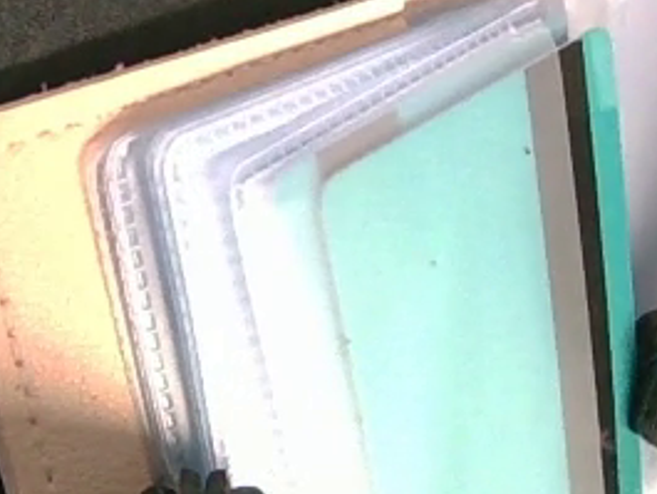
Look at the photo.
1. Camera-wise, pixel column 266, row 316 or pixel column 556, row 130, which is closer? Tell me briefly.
Pixel column 266, row 316 is in front.
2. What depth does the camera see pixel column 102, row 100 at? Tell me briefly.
Looks like 0.085 m.
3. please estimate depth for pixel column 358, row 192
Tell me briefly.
I'd estimate 0.101 m.
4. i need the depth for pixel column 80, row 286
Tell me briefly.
It's roughly 0.084 m from the lens.
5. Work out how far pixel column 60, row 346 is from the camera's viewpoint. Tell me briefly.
0.083 m.
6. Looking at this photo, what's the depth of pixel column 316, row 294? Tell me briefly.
Around 0.098 m.
